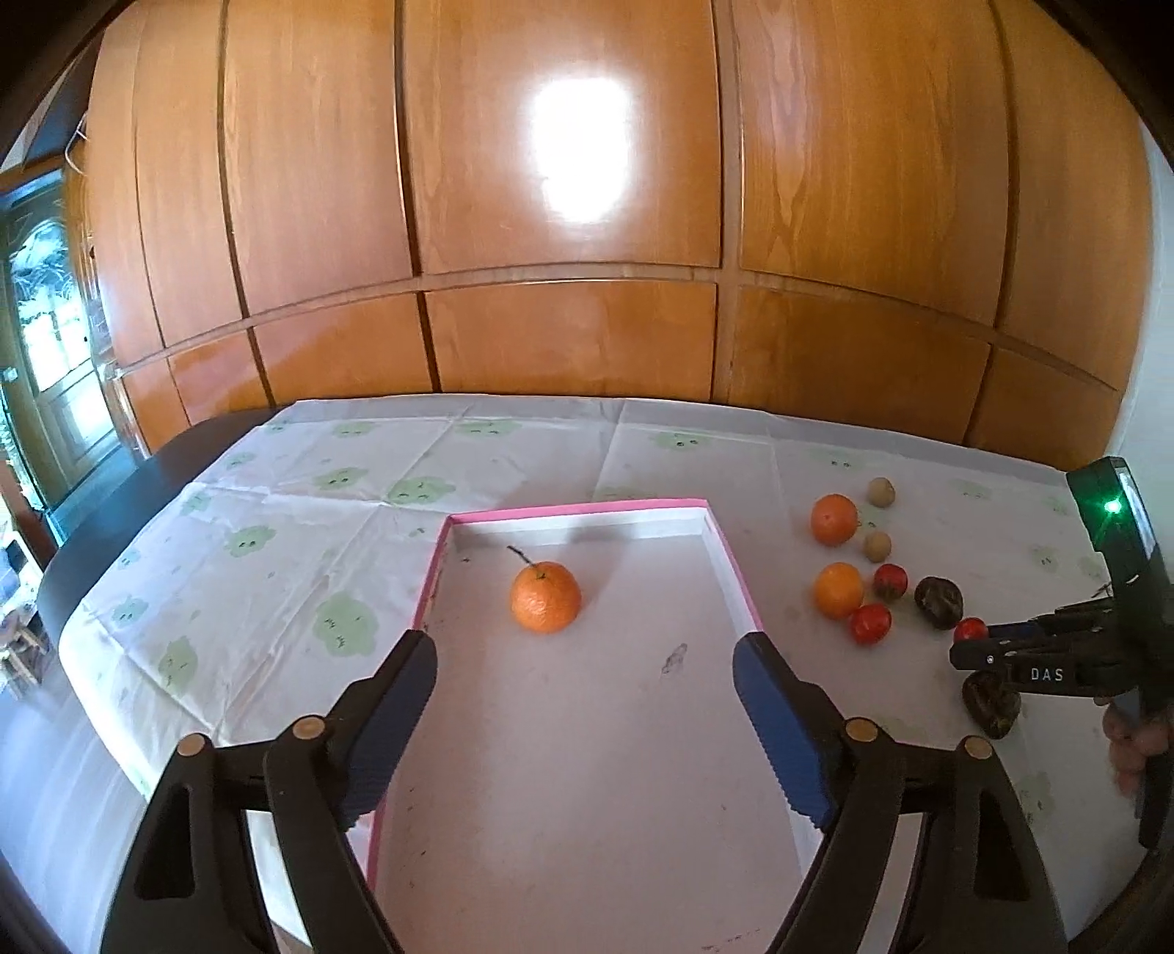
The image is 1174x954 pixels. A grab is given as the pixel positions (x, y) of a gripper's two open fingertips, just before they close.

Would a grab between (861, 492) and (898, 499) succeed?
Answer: Yes

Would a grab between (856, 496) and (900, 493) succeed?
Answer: Yes

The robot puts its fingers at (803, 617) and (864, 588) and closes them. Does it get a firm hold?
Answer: Yes

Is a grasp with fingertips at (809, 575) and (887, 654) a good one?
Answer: Yes

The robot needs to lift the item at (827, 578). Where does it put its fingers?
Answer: [[824, 630], [868, 596]]

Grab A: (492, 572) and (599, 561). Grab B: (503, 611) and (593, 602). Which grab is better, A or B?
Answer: B

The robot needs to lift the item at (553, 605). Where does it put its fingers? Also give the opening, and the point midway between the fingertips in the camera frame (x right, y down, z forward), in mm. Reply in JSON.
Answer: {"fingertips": [[495, 621], [599, 602]], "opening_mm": 62, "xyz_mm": [-20, 59, 258]}

